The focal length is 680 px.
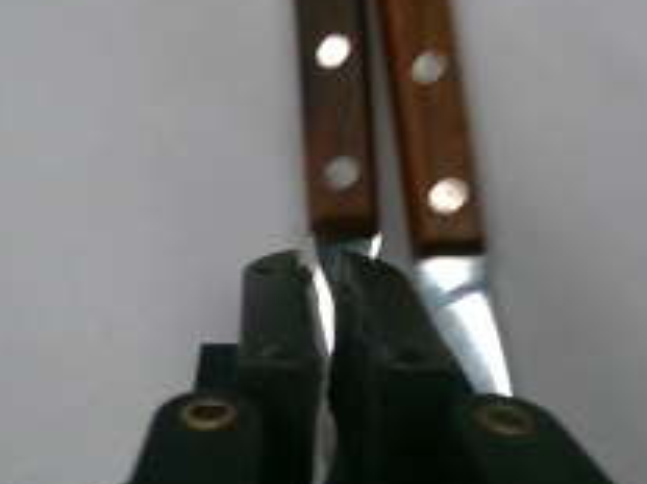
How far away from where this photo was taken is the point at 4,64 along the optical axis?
0.146 meters

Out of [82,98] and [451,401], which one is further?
[82,98]

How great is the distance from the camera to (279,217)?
5.16 inches

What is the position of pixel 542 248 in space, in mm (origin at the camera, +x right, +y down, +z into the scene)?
(39, 1, 129)

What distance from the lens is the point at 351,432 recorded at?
8.2cm

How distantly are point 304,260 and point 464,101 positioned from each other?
1.71 inches

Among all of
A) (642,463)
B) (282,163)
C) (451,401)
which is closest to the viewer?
(451,401)

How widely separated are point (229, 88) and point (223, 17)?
0.019m

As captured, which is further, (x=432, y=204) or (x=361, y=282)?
(x=432, y=204)

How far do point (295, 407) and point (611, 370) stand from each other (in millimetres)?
69

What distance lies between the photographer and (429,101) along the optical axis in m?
0.131

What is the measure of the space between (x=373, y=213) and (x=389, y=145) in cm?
2.0

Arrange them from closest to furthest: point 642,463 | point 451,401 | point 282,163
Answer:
1. point 451,401
2. point 642,463
3. point 282,163

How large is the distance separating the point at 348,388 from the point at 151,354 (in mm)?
51

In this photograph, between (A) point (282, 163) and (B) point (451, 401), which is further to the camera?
(A) point (282, 163)

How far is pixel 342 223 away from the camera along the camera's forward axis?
0.120m

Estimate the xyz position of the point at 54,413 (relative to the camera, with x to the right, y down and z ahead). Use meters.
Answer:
(-0.048, 0.031, 0.117)

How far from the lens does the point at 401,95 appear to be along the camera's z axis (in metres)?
0.132

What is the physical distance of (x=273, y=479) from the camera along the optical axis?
7.4cm

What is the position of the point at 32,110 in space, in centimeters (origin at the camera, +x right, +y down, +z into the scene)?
(-6.3, -2.8, 14.1)

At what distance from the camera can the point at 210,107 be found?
0.460 ft

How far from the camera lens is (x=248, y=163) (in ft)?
0.444

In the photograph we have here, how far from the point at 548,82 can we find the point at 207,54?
0.230 ft
